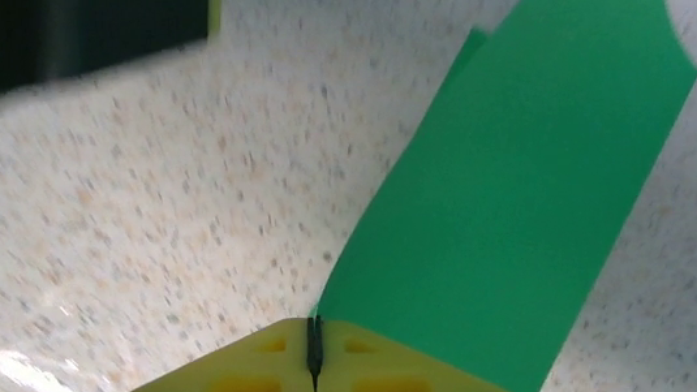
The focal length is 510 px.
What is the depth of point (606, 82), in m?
0.236
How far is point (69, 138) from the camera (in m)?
0.227
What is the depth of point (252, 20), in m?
0.239
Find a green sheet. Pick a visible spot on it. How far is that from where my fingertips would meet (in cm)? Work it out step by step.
Where the fingertips would meet: pixel (316, 348), depth: about 9.3 cm
Green sheet: pixel (540, 100), depth: about 22.9 cm
Forward = object depth - fingertip depth = 22.9 - 9.3 = 13.6 cm
Right of the fingertips: about 10.3 cm
Down from the fingertips: about -6.1 cm
Total distance = sqrt(forward^2 + right^2 + down^2) = sqrt(13.6^2 + 10.3^2 + (-6.1)^2) = 18.1 cm
